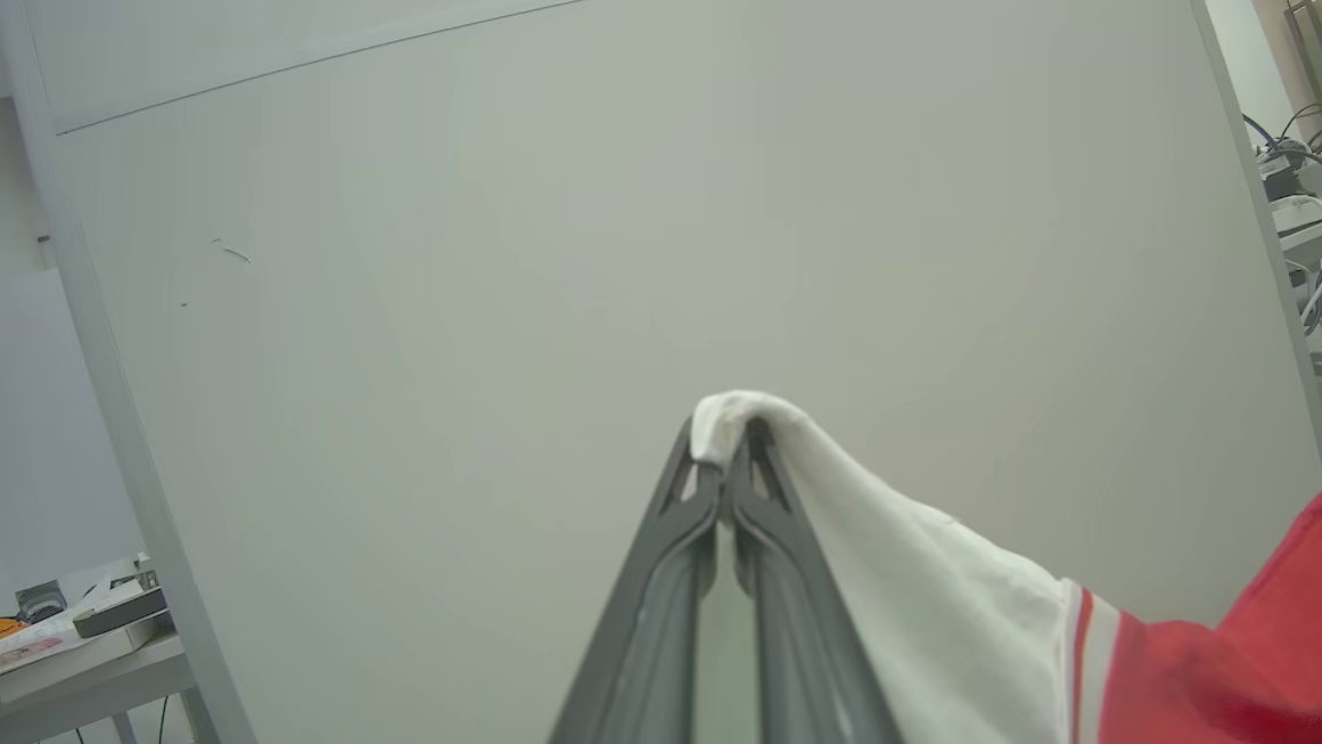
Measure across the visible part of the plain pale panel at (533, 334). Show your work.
Actual span: about 116.3 cm
Endpoints: (148, 444), (1246, 132)
Span in pixels = sqrt((1246 - 148)^2 + (444 - 132)^2) = 1141 px
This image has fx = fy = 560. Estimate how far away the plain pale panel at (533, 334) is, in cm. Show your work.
Distance from the camera = focal length * actual span / span in pixels = 560 * 116.3 / 1141 = 57.1 cm
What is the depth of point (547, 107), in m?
0.522
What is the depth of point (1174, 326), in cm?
58.1
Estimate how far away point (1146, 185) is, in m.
0.584
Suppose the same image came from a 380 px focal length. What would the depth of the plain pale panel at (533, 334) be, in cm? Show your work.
Distance from the camera = focal length * actual span / span in pixels = 380 * 116.3 / 1141 = 38.7 cm
